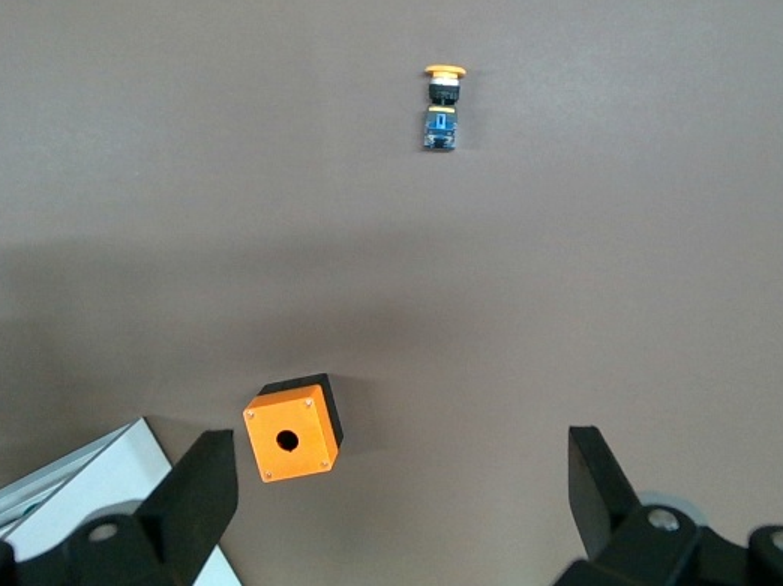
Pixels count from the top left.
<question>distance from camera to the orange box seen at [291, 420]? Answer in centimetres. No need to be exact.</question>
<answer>56 cm</answer>
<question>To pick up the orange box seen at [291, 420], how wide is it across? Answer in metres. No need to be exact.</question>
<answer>0.09 m</answer>
